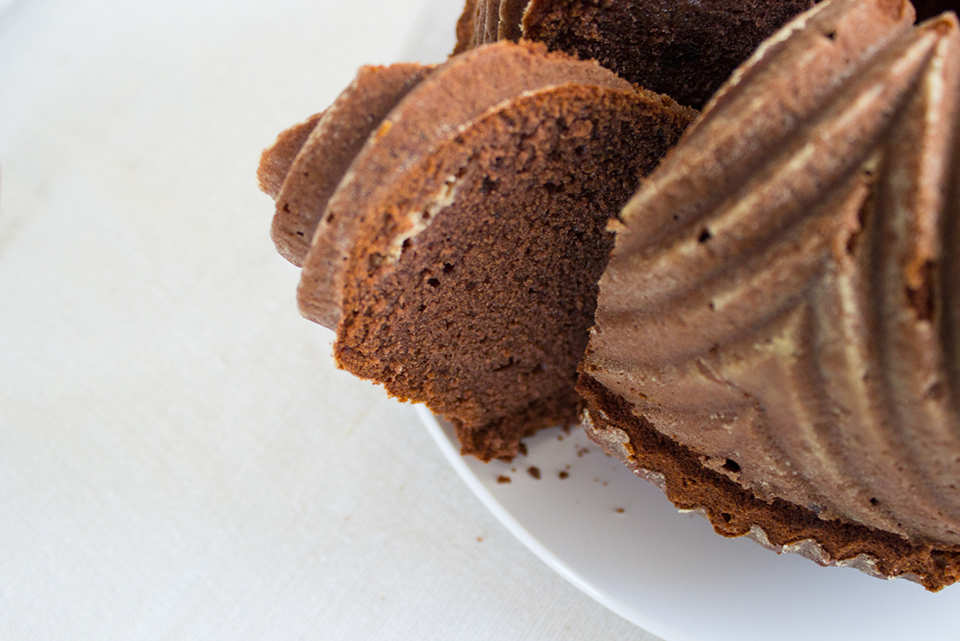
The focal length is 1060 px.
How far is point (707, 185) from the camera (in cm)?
20.2
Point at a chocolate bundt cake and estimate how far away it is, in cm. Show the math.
Pixel: (469, 229)
Opposite edges: (395, 394), (545, 49)
Apparent size = √((545 − 395)² + (394 − 49)²) = 376 px
Real size ≈ 8.5 cm
Depth = focal length × real size / apparent size = 1060 × 8.5 / 376 = 24.0 cm
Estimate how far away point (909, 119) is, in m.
0.19
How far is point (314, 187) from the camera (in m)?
0.22
